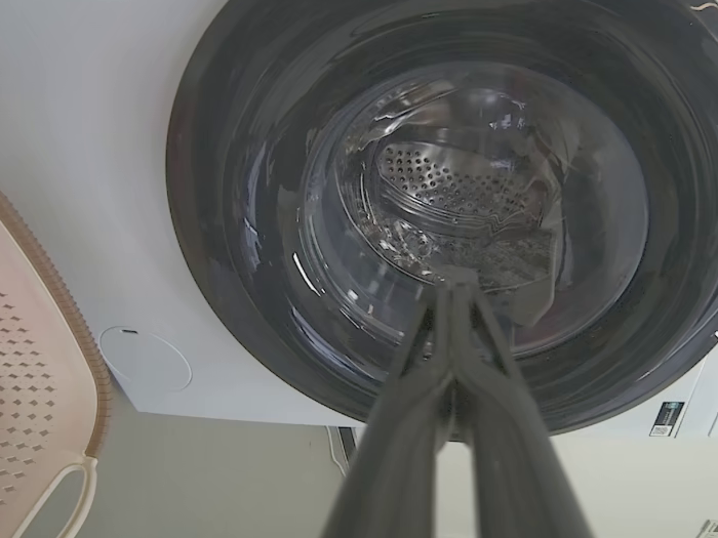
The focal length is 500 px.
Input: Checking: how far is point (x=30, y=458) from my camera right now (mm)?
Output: It's roughly 521 millimetres from the lens.
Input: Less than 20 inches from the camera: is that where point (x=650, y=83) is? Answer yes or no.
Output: Yes.
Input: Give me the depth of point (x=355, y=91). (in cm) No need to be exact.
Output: Looks like 42 centimetres.
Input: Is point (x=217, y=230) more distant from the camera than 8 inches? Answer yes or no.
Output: Yes.
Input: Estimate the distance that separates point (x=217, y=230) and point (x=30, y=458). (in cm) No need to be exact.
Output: 28 centimetres or so.
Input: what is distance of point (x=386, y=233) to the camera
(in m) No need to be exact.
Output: I'd estimate 0.54 metres.
